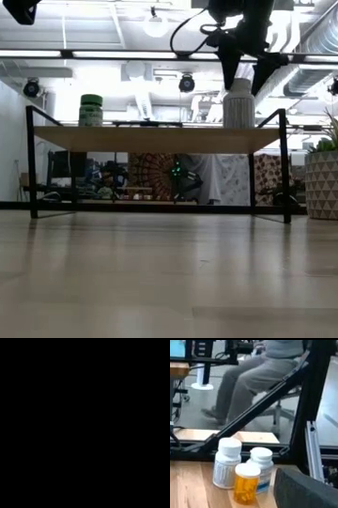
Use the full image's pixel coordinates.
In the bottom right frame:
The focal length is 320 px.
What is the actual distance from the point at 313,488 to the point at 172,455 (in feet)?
2.15

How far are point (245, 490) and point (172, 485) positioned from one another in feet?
0.49

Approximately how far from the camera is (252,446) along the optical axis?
833 millimetres

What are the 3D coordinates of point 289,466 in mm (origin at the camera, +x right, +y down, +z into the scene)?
(77, 100, 792)

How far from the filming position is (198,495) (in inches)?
24.22

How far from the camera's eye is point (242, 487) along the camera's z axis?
607 mm

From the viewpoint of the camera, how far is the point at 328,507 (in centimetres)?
8.5

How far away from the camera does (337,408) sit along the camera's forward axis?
383.3 centimetres

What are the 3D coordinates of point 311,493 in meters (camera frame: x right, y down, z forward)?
(0.014, 0.019, 0.092)

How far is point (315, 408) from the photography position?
0.77 m

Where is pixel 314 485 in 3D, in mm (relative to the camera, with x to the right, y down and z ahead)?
(16, 17, 97)

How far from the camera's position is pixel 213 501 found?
60.4 centimetres

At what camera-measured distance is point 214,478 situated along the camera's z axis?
663 millimetres

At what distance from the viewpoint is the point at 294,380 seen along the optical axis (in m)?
0.73
